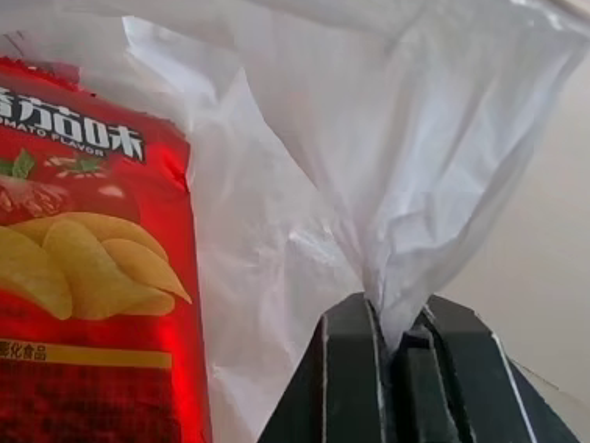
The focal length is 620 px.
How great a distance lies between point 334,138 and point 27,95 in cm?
7.0

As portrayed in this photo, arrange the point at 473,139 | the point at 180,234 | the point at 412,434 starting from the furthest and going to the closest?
the point at 180,234, the point at 473,139, the point at 412,434

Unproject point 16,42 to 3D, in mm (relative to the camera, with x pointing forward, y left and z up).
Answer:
(142, 62, 40)

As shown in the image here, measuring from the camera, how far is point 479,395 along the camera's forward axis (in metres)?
0.06

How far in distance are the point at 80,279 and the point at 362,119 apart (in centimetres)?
6.0

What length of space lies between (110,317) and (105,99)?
6.0 cm

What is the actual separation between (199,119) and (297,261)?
42mm

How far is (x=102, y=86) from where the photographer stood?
0.499 feet

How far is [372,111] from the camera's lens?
0.11 meters

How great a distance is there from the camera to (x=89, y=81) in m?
0.15

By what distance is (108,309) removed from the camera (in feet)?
0.38

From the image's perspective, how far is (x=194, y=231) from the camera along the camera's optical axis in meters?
0.14

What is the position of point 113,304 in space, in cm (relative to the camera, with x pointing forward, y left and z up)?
(11.7, 3.4, -1.6)

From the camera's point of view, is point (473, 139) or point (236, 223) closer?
point (473, 139)

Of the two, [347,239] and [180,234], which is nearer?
[347,239]

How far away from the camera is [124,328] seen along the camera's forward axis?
11.6cm

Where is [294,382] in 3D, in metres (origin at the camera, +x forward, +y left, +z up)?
(0.068, 0.000, -0.018)

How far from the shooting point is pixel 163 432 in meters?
0.11

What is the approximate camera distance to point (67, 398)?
105mm

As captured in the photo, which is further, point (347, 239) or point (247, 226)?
point (247, 226)

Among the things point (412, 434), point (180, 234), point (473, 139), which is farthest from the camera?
point (180, 234)

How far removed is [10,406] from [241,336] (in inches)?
1.88

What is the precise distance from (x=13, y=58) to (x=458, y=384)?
0.12 m
